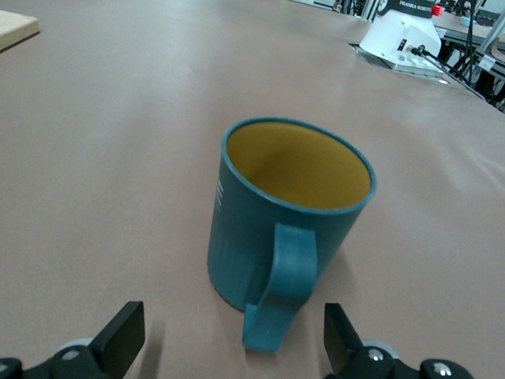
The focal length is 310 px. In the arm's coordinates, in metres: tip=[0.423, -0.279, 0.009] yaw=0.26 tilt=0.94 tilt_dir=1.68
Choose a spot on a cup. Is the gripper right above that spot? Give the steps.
Cup: at (277, 220)
Where the gripper would land: (230, 325)
Error right in the picture ≈ 0.008 m
Error up in the picture ≈ 0.007 m
Picture right, in the arm's axes = (cos(yaw), sin(yaw)) = (cos(0.26), sin(0.26)) = (0.966, 0.257)
Picture up, in the arm's axes = (-sin(yaw), cos(yaw)) = (-0.257, 0.966)
Move = error right × picture right + error up × picture up = 0.008 × (0.966, 0.257) + 0.007 × (-0.257, 0.966) = (0.006, 0.009) m
Goal = tip + move = (0.423, -0.279) + (0.006, 0.009) = (0.429, -0.270) m
Distance to move = √(0.006² + 0.009²) = 0.011 m
Lined up (within 0.02 m)? 0.011 < 0.02, so yes
